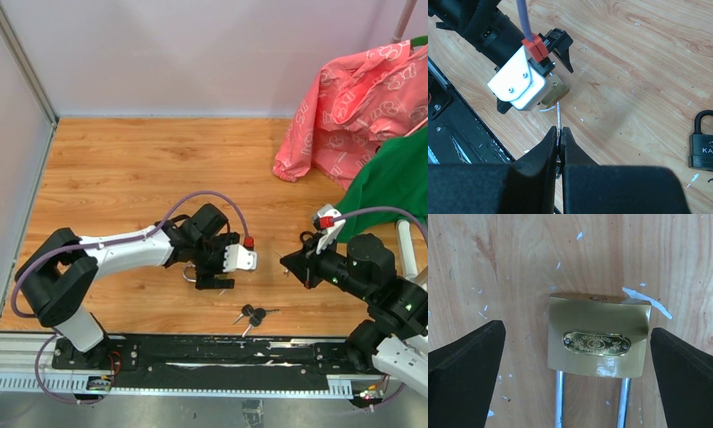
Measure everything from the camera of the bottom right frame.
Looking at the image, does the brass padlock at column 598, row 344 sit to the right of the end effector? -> Yes.
